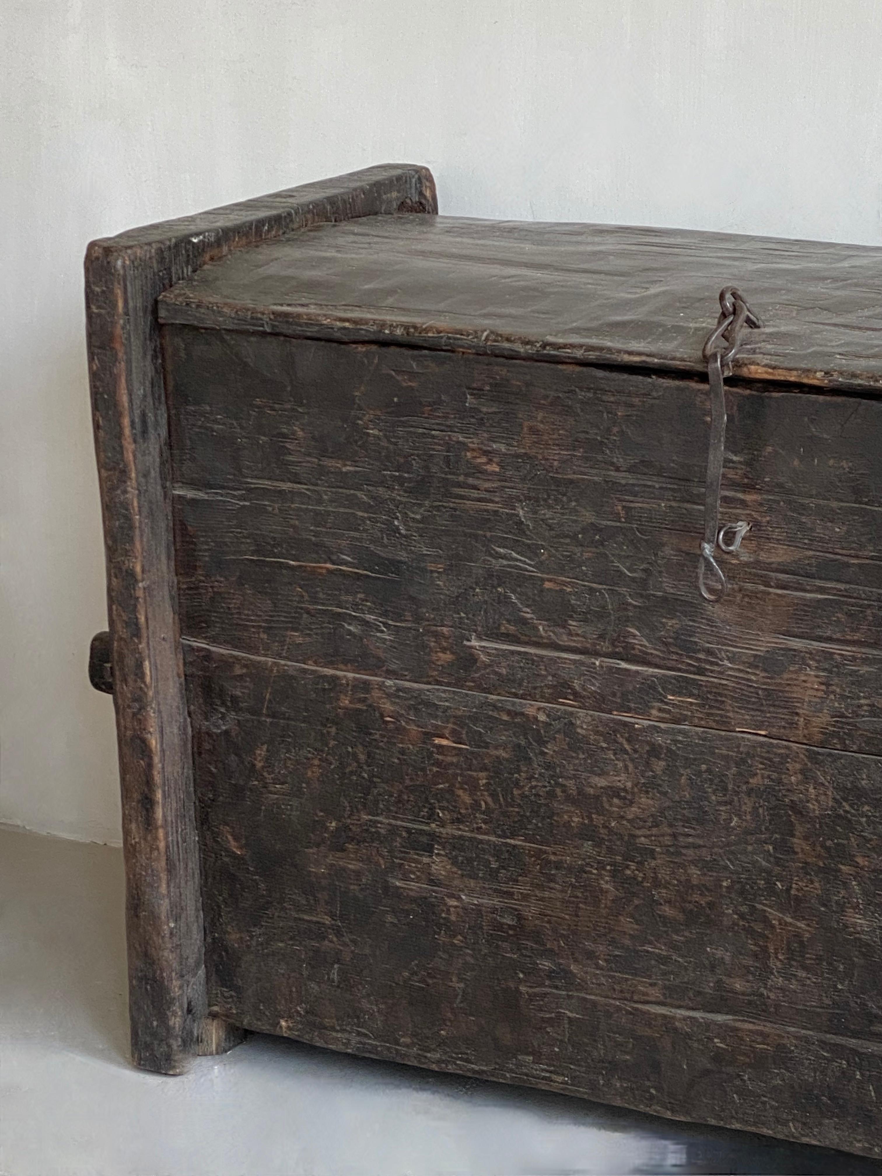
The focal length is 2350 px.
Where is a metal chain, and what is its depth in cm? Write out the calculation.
Location: (717, 371)
Opposite edges: (710, 601), (729, 286)
Span in the image = sqrt((729 - 710)**2 + (601 - 286)**2) = 316 px
Actual span ~ 26.0 cm
Depth = focal length * actual span / span in the image = 2350 * 26.0 / 316 = 193.4 cm
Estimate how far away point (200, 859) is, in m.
2.262
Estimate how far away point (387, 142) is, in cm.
255.7
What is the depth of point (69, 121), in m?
2.660
